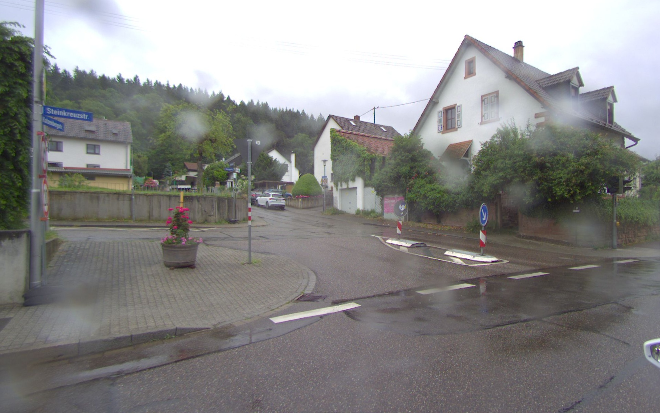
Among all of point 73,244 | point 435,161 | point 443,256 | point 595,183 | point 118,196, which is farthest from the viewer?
point 435,161

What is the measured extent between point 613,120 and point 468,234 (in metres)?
20.9

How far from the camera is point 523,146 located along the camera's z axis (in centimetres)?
1474

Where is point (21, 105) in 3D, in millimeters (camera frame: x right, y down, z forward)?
(-5920, -1882, 6436)

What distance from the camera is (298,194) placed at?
3356 centimetres

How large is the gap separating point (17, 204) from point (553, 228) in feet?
61.2

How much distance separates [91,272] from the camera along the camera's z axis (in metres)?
6.51

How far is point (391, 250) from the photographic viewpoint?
1326 cm

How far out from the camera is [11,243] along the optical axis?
502 centimetres

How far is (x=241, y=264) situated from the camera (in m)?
7.89

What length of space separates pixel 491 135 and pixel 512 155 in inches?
69.8

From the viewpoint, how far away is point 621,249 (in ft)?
44.6

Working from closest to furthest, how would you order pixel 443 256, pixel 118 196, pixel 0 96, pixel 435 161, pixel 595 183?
pixel 0 96, pixel 443 256, pixel 595 183, pixel 118 196, pixel 435 161

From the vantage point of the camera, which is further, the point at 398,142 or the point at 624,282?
the point at 398,142

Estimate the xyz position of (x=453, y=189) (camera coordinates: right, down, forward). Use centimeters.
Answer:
(687, -105, 1924)

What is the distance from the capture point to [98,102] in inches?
227

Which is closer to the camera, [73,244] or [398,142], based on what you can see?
[73,244]

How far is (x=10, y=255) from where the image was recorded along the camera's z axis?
5017 mm

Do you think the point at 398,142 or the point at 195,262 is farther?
the point at 398,142

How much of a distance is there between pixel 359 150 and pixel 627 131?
1794 centimetres

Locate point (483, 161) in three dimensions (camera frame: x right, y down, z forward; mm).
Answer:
(7266, -2190, 16239)

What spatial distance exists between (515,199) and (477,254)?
10040 millimetres

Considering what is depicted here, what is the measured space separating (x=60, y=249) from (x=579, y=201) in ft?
60.0
